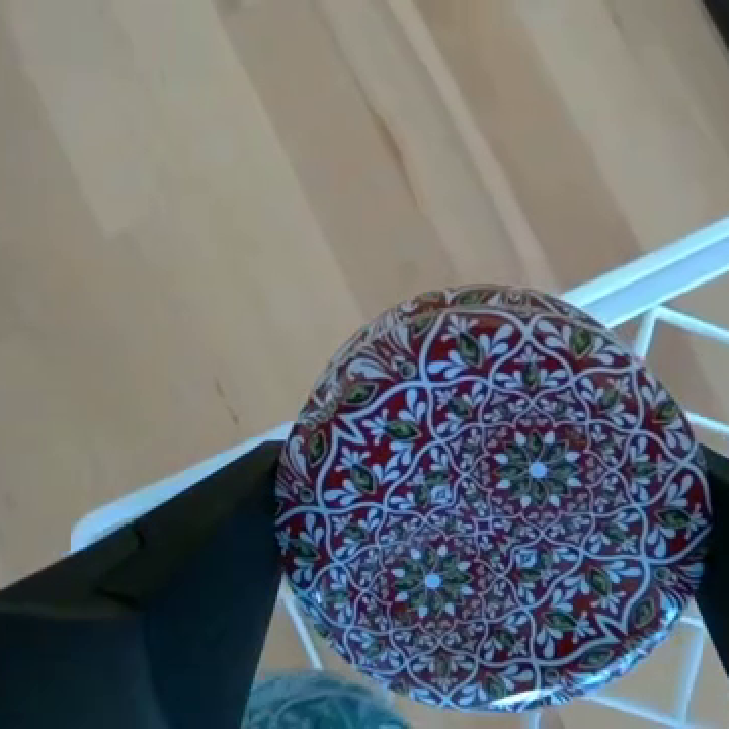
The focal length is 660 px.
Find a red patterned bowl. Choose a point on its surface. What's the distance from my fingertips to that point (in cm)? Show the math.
Where the fingertips would meet: pixel (489, 475), depth ≈ 10.9 cm
Red patterned bowl: pixel (493, 525), depth ≈ 8.8 cm
Forward = object depth − fingertip depth = 8.8 − 10.9 = -2.1 cm
Right of the fingertips ≈ -0.1 cm
Down from the fingertips ≈ 0.3 cm
Total distance = √(forward² + right² + down²) = √((-2.1)² + (-0.1)² + 0.3²) = 2.1 cm
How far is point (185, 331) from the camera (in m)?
0.302
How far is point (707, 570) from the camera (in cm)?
9.1
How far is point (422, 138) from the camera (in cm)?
32.7
